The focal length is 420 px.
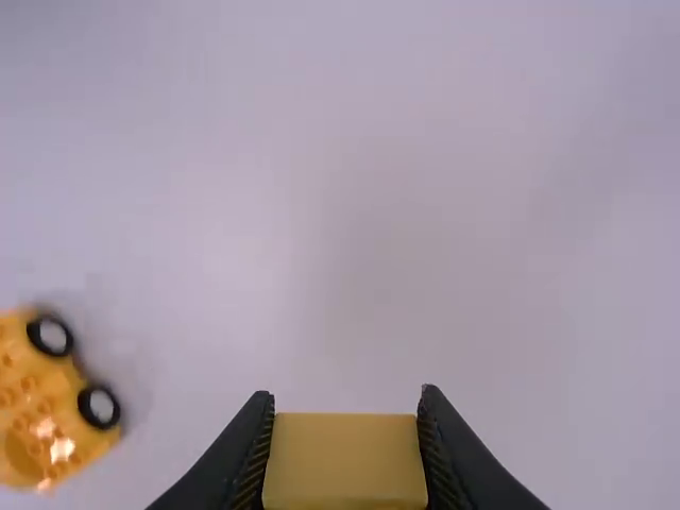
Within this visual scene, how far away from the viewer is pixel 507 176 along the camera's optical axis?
9.81 inches

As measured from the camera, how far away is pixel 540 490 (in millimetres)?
257

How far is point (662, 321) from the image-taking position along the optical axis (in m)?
0.25

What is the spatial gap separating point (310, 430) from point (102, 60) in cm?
25.9

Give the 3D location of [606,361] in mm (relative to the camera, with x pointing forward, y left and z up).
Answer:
(254, -163, -63)

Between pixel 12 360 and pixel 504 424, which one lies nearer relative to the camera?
pixel 12 360

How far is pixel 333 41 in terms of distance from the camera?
0.24 metres

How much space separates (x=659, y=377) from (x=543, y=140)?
163 mm

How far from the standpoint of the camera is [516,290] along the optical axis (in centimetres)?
25.2

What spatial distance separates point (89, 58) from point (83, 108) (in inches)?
1.16

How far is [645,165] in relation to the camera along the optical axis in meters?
0.25

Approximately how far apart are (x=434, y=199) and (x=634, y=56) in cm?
14.8

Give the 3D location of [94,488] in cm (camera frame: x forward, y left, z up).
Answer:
(25.5, 15.3, -14.1)

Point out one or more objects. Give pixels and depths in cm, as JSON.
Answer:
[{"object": "yellow block", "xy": [345, 462], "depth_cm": 8.2}]

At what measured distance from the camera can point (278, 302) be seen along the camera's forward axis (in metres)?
0.25

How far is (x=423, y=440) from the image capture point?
0.274 feet

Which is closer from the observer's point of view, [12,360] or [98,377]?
[12,360]
